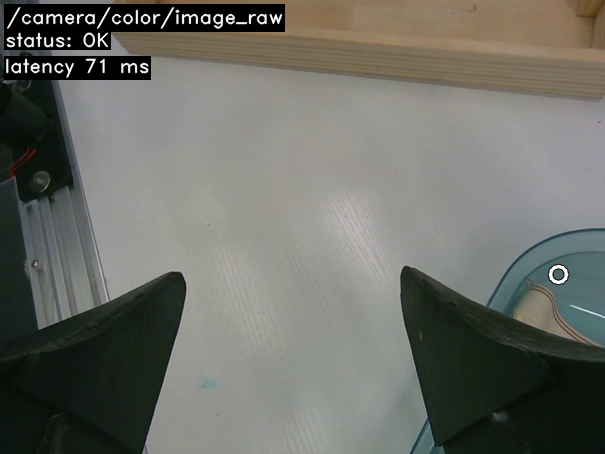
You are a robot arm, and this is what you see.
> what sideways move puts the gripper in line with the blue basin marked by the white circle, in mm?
197mm right
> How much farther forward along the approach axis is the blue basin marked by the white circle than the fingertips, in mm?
Approximately 71mm
